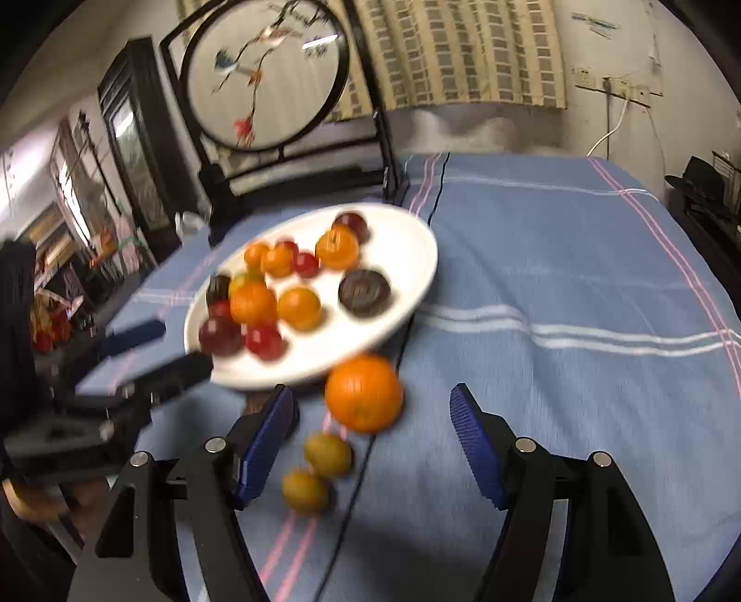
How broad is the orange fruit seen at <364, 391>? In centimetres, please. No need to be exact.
4 centimetres
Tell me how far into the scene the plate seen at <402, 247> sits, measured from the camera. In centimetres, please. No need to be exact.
27 centimetres
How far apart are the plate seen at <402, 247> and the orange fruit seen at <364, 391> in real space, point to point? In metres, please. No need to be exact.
0.17 metres
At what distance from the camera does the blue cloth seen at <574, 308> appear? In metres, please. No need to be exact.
0.19 metres
